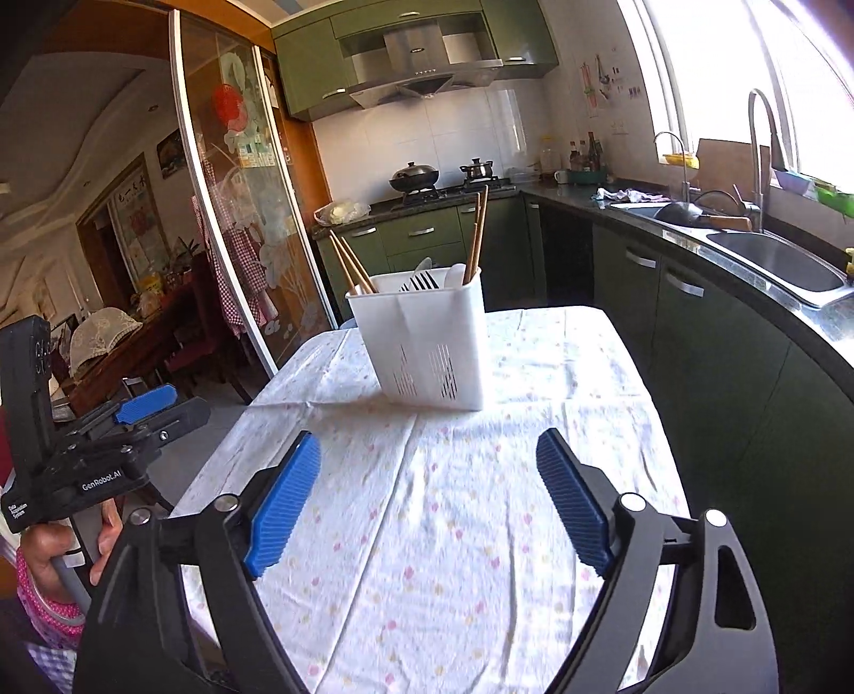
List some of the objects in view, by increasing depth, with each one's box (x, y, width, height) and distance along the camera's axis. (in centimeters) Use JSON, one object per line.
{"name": "white spoon", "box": [444, 263, 22, 26], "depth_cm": 34.8}
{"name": "stainless steel sink", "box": [610, 203, 57, 15], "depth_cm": 83.6}
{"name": "red checkered apron", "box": [192, 156, 75, 179], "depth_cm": 120.1}
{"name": "green plastic basket", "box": [568, 169, 39, 16], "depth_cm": 148.6}
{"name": "metal cooking pot", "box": [389, 162, 50, 31], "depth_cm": 183.2}
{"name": "metal cooking pot", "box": [460, 158, 33, 22], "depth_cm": 186.6}

